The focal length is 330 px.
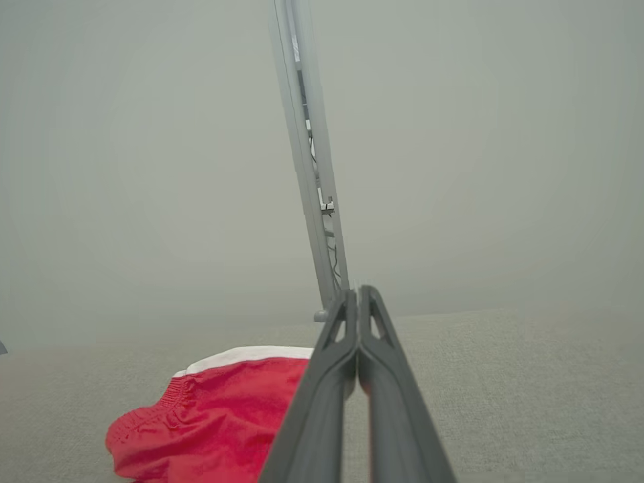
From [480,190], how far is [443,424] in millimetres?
489

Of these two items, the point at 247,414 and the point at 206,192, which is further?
the point at 206,192

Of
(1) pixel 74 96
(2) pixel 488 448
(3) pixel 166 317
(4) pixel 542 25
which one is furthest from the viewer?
(3) pixel 166 317

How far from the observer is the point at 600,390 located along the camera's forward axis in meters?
0.259

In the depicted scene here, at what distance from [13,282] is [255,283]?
0.622m

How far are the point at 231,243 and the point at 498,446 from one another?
0.636m

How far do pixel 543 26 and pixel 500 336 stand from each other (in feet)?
1.707

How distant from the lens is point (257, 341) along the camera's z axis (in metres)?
0.451

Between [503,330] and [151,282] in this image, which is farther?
[151,282]

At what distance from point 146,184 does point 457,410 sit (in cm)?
72.5

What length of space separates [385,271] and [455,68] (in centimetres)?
40.3

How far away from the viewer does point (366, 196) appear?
0.676 m

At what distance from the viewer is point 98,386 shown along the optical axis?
0.404 metres

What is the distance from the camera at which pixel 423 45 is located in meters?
0.578

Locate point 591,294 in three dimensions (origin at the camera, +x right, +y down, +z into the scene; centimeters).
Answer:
(56.0, 10.8, 62.5)

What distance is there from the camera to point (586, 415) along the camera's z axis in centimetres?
23.8

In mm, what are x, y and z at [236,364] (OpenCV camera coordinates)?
(-79, 115, 308)

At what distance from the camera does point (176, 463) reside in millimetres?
226

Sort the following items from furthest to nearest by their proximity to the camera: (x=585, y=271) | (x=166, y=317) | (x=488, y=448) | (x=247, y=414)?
(x=166, y=317), (x=585, y=271), (x=247, y=414), (x=488, y=448)

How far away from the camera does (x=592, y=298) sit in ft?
2.057

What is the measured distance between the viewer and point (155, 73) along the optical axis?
67.3cm

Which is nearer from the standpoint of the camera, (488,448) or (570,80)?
(488,448)

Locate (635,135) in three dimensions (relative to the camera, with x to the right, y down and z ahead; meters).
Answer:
(0.551, -0.190, 0.533)
